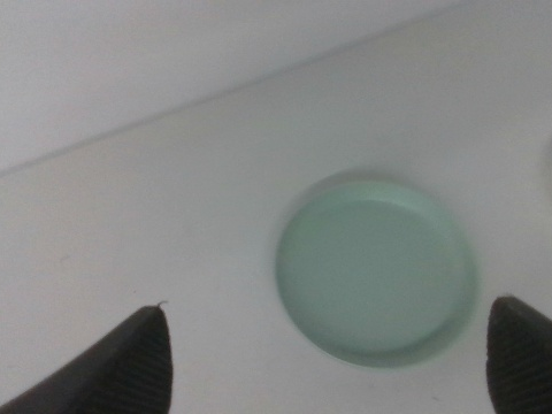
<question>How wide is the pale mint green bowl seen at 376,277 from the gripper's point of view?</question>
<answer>About 19 cm.</answer>
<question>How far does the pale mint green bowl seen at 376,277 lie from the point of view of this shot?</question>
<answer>About 49 cm.</answer>
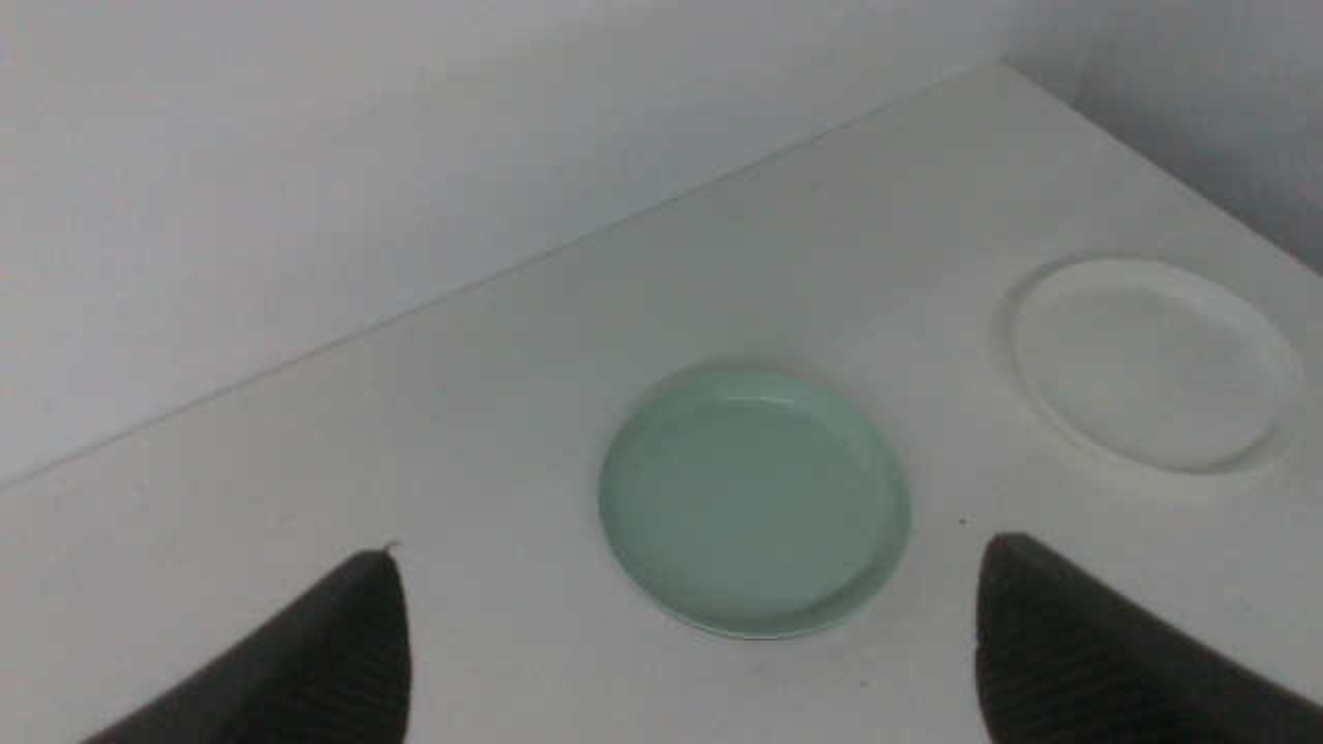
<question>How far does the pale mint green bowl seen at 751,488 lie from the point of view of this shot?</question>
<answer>About 58 cm.</answer>
